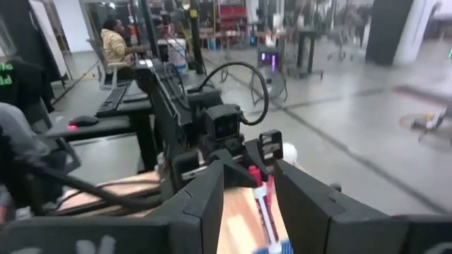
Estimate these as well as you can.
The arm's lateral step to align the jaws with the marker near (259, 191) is 33 mm to the right.
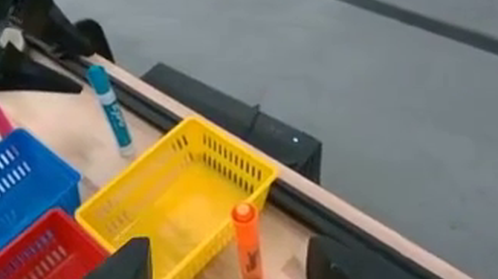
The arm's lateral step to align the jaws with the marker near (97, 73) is 91 mm to the left.
